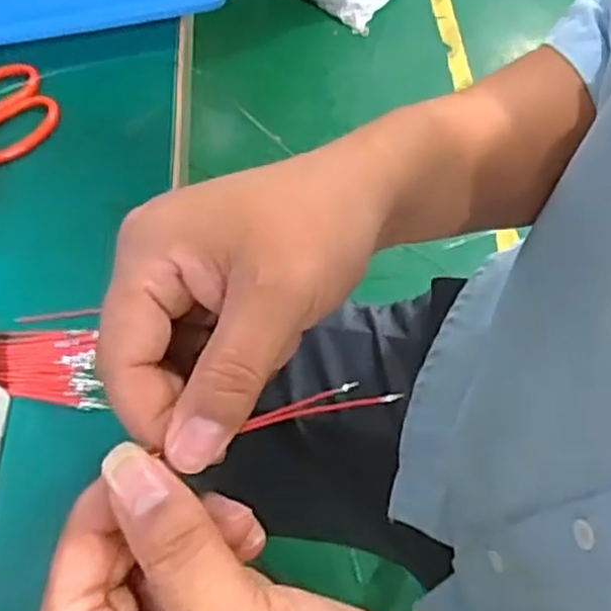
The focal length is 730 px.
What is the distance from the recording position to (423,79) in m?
1.465

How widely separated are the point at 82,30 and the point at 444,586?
42.5 centimetres

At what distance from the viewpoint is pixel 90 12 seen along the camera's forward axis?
19.22 inches

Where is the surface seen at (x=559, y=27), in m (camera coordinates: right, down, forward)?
(0.142, -0.154, 0.372)

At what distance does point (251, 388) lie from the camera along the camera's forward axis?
24.2 centimetres

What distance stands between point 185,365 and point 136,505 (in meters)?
0.055

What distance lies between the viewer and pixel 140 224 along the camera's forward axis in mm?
249

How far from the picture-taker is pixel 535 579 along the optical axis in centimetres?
37.1

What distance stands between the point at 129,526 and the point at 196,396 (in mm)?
39

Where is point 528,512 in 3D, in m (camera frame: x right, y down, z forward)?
(0.110, 0.097, 0.369)

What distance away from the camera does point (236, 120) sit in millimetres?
1402

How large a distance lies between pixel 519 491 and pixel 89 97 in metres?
0.341

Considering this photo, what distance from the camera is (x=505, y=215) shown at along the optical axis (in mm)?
360

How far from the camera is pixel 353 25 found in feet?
4.768

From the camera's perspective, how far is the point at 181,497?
0.236m

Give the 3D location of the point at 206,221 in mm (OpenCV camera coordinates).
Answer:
(-31, -30, 246)
